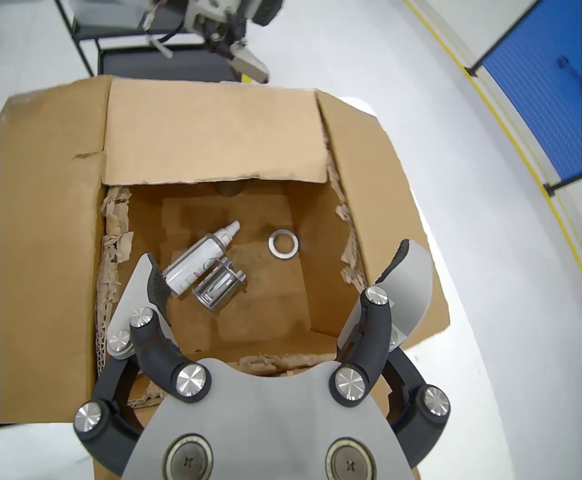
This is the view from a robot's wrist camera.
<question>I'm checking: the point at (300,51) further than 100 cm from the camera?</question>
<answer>yes</answer>
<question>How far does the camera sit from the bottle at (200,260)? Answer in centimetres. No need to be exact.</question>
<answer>I'd say 30 cm.</answer>
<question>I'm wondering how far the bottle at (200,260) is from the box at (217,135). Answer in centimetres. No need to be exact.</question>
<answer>Straight line: 16 cm.</answer>
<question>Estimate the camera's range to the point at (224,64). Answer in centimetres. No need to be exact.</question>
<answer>132 cm or so.</answer>
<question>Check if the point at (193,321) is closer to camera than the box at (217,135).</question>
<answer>no</answer>
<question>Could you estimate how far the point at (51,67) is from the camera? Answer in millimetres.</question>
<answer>Depth: 1113 mm.</answer>
